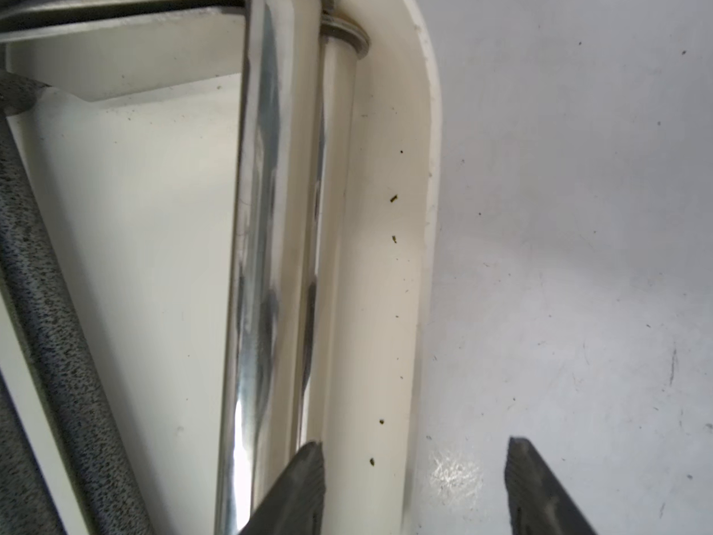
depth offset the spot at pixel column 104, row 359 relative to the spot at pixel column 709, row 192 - 8.5 centimeters
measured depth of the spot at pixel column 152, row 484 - 21.6 centimeters
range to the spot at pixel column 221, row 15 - 12.9 centimeters
